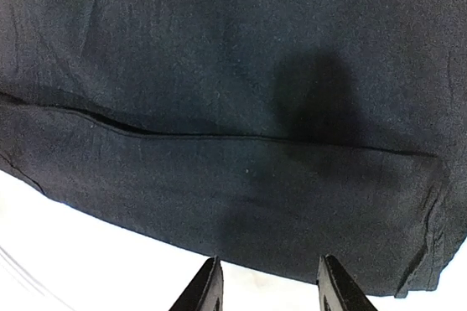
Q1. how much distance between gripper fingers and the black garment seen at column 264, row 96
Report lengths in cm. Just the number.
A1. 8.1

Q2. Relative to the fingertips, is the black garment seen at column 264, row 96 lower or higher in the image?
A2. higher

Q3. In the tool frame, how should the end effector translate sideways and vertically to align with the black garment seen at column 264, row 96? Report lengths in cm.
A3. 0.2 to the left and 4.0 up

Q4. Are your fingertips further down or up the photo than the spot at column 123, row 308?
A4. up

